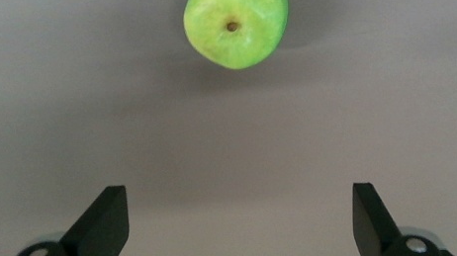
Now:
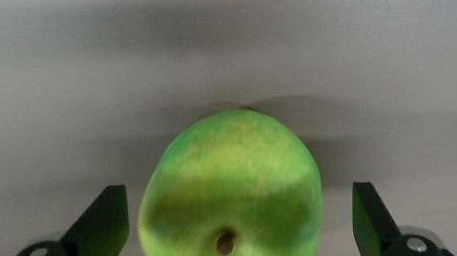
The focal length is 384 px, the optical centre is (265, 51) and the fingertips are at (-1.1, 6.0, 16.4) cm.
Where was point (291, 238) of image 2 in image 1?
[269, 26]
